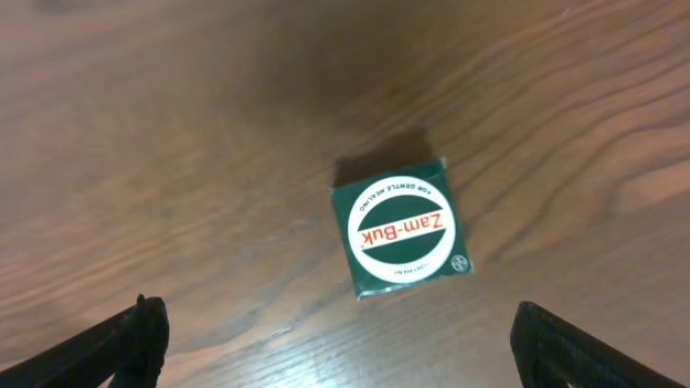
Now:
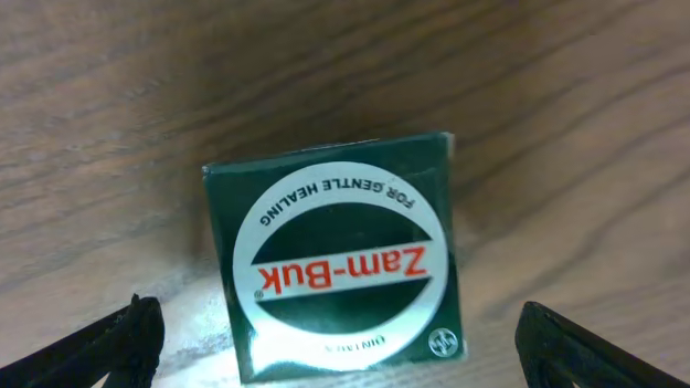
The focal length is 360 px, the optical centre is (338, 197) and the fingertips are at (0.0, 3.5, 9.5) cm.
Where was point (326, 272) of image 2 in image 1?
[394, 230]
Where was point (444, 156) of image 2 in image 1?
[442, 168]
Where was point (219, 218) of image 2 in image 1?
[338, 212]
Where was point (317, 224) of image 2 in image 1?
[386, 208]
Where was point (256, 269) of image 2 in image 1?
[360, 233]
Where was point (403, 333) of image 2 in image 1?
[437, 260]
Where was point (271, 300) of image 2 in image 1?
[368, 248]
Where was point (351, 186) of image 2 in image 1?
[400, 187]
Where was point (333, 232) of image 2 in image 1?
[395, 210]
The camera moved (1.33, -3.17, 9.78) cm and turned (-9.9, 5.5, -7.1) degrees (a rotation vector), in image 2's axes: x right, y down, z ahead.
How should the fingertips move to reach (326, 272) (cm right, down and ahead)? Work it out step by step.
Same point in image 1: (394, 230)
Lens distortion: small
Without the rotation = (394, 230) rotated by (9.9, -5.5, 7.1) degrees = (358, 172)
Disparity in y = 172 - 272 = -100 px
Pixels from centre = 172 - 197 = -25 px
Depth = (focal length · move down - pixels from centre · move ahead) / disparity = (360 · (-3.17) - (-25) · 9.78) / (-100) = (-1141.2 - (-244.5)) / (-100) = -896.7 / (-100) = 9.0 cm
Right of the camera = (x - centre x) · depth / focal length = (326 - 338) · 9.0 / 360 = -0.3 cm
Down from the camera = (y - centre y) · depth / focal length = (272 - 197) · 9.0 / 360 = 1.9 cm
Offset = (right, down, depth) - fingertips = (-0.3, 1.9, 9.0) - (0.0, 3.5, 9.5) = (-0.3, -1.6, -0.5) cm
Would closing now pinch that exact spot? maybe
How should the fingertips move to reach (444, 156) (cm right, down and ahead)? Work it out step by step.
Same point in image 1: (442, 168)
Lens distortion: small
Without the rotation = (442, 168) rotated by (9.9, -5.5, 7.1) degrees = (414, 117)
Disparity in y = 117 - 156 = -39 px
Pixels from centre = 117 - 197 = -80 px
Depth = (focal length · move down - pixels from centre · move ahead) / disparity = (360 · (-3.17) - (-80) · 9.78) / (-39) = (-1141.2 - (-782.4)) / (-39) = -358.8 / (-39) = 9.2 cm
Right of the camera = (x - centre x) · depth / focal length = (444 - 338) · 9.2 / 360 = 2.7 cm
Down from the camera = (y - centre y) · depth / focal length = (156 - 197) · 9.2 / 360 = -1.0 cm
Offset = (right, down, depth) - fingertips = (2.7, -1.0, 9.2) - (0.0, 3.5, 9.5) = (2.7, -4.5, -0.3) cm
Would closing now pinch that exact spot? no
